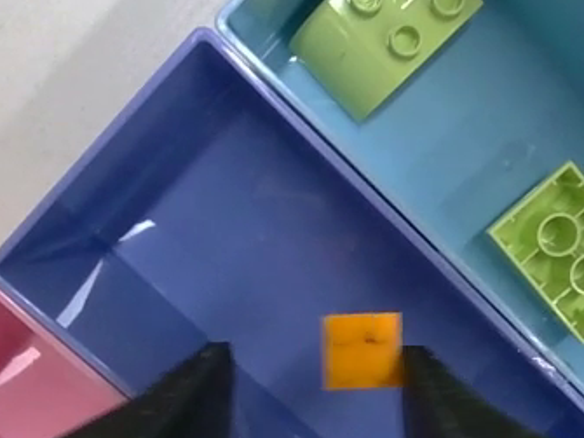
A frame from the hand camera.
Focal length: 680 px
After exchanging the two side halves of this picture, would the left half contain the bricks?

yes

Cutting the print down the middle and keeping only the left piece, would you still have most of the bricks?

no

